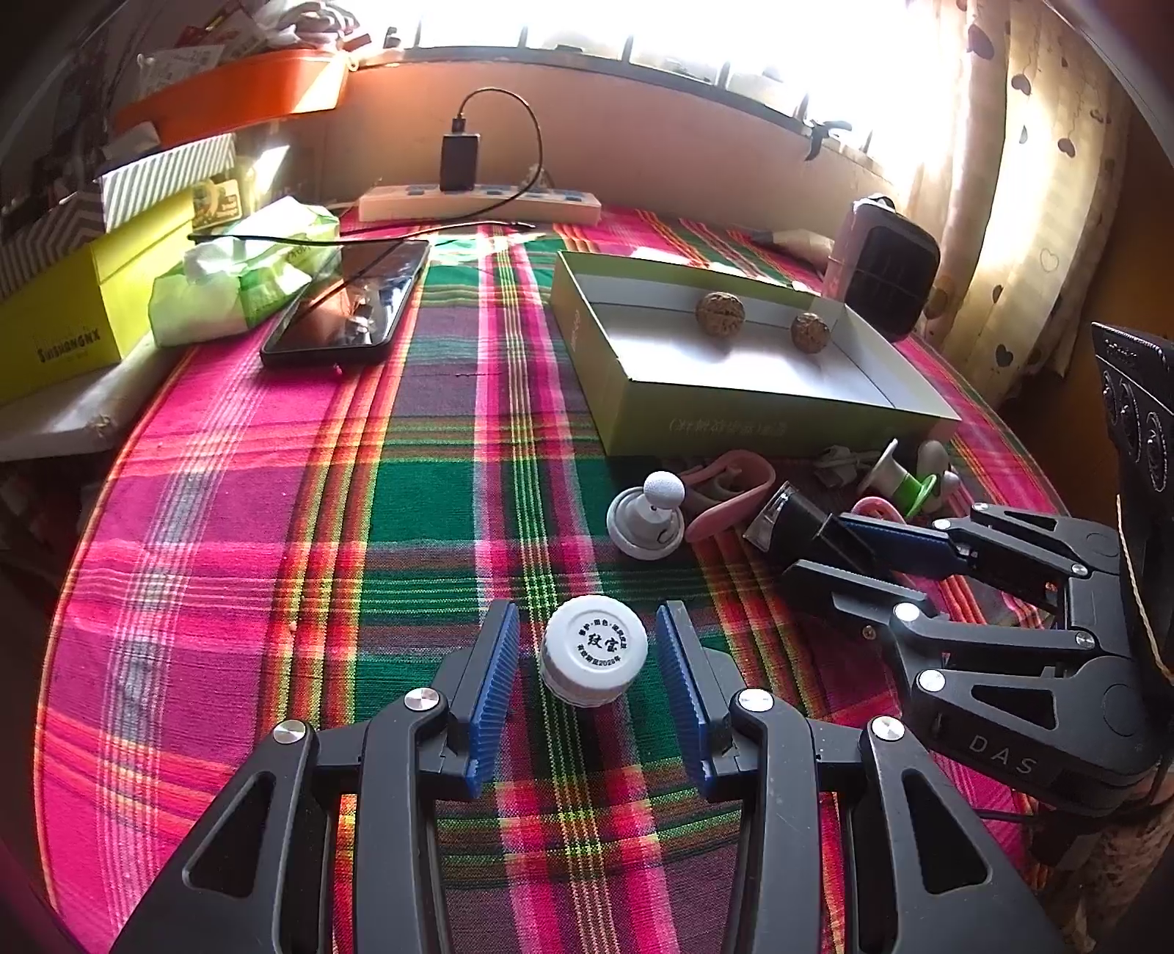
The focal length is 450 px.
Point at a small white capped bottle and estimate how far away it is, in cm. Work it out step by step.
Pixel: (595, 646)
Edges: (546, 628), (638, 675)
Apparent span = √((638 - 546)² + (675 - 628)²) = 103 px
True span ≈ 2.6 cm
Distance = focal length · true span / apparent span = 450 · 2.6 / 103 = 11.4 cm
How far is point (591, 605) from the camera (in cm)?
11.6
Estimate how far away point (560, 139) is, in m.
0.456
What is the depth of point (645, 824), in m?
0.095
